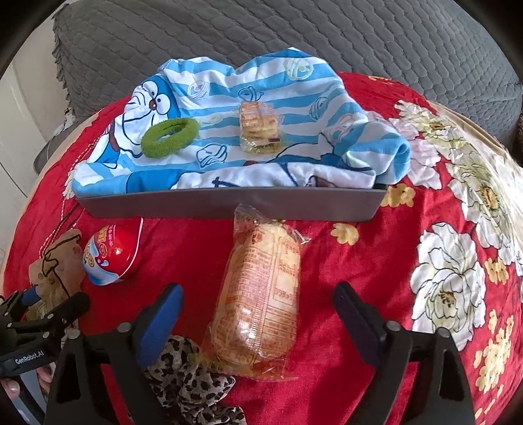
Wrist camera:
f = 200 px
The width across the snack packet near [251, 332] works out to 4.1 centimetres.
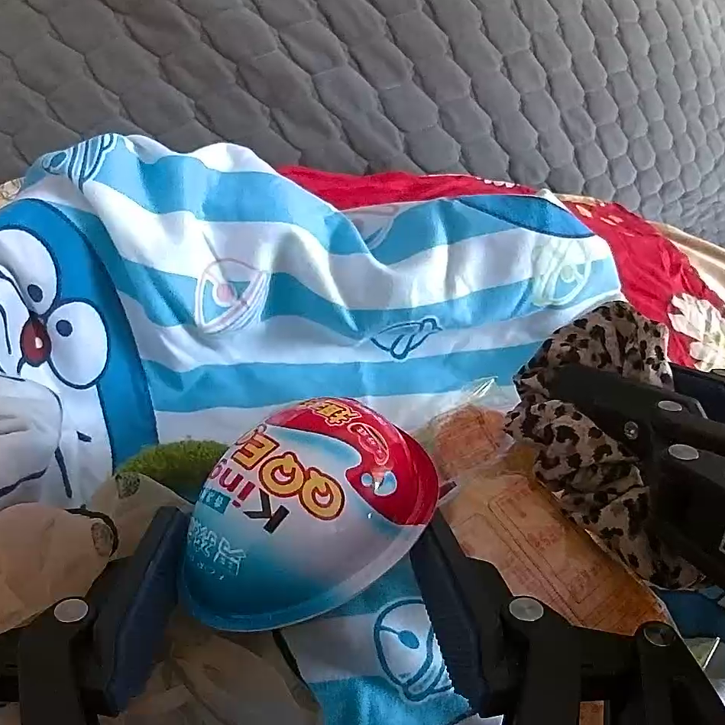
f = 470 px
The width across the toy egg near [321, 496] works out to 4.2 centimetres.
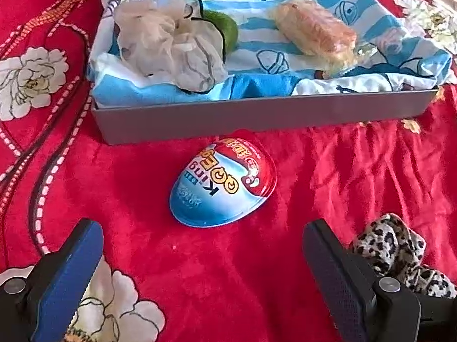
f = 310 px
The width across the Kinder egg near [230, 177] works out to 4.5 centimetres.
